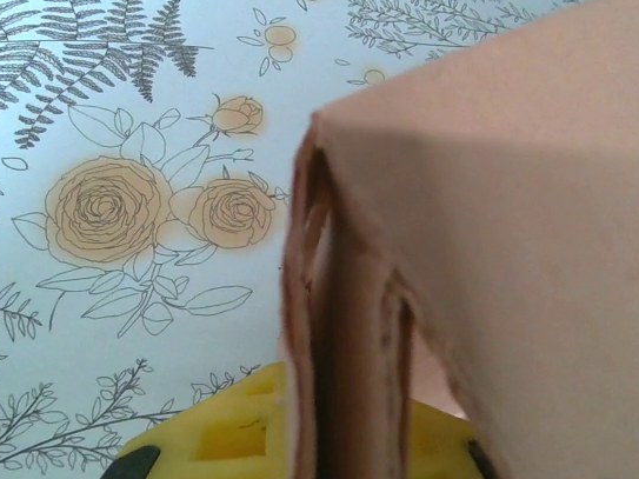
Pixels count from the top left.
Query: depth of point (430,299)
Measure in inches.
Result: ~2.6 inches
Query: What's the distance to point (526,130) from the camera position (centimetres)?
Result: ~7.5 centimetres
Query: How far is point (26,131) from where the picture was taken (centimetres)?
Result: ~15.5 centimetres
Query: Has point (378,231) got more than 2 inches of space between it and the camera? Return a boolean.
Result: true
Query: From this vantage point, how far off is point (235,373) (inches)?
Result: ~5.3 inches
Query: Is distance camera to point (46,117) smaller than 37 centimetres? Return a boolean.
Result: true
